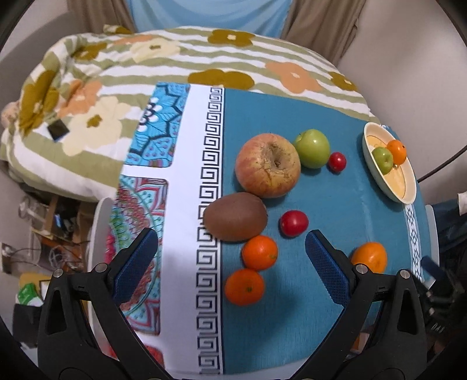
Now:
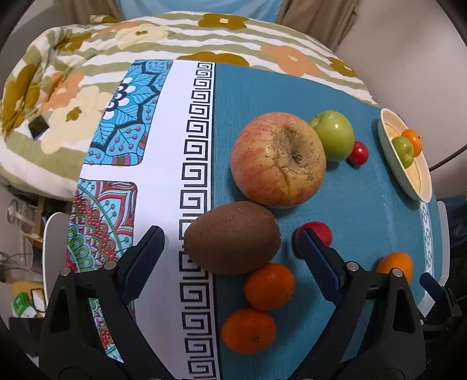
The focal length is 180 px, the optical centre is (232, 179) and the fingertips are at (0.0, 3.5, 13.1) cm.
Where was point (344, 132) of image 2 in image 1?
[321, 145]
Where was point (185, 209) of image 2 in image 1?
[202, 198]
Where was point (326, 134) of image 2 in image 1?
[306, 147]
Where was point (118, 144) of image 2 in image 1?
[151, 151]
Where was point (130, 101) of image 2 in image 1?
[159, 118]
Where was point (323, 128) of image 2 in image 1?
[304, 143]
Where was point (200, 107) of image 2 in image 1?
[213, 126]
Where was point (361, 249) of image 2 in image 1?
[339, 238]
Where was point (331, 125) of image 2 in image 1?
[310, 140]
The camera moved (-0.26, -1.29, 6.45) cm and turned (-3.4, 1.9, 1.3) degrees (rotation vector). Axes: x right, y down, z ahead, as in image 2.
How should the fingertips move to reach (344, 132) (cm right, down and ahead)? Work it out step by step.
Match in image 1: (321, 145)
Lens distortion: too large to triangulate
Depth ≈ 14.4 cm
Right of the camera ≈ 10.7 cm
Down from the camera ≈ -4.5 cm
From the fingertips = (right, down, depth) - fingertips = (10.7, -4.5, 14.4) - (0.0, 3.5, 13.1) = (10.7, -8.0, 1.3) cm
If I closed now, would that point be between the fingertips? no
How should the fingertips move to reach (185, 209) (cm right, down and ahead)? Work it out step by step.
Match in image 1: (202, 198)
Lens distortion: small
With the camera's turn undone = (202, 198) rotated by (3.4, -1.9, -1.3) degrees = (196, 188)
Disparity in y = 188 - 209 = -21 px
Pixels from centre = 188 - 179 = 9 px
Depth = (focal length × move down - pixels from centre × move ahead) / disparity = (180 × (-1.29) - 9 × 6.45) / (-21) = (-232.2 - 58.05) / (-21) = -290.25 / (-21) = 13.8 cm
Right of the camera = (x - centre x) × depth / focal length = (185 - 232) × 13.8 / 180 = -3.6 cm
Down from the camera = (y - centre y) × depth / focal length = (209 - 179) × 13.8 / 180 = 2.3 cm
From the fingertips = (right, down, depth) - fingertips = (-3.6, 2.3, 13.8) - (0.0, 3.5, 13.1) = (-3.6, -1.2, 0.7) cm
If I closed now, would that point be between the fingertips? maybe
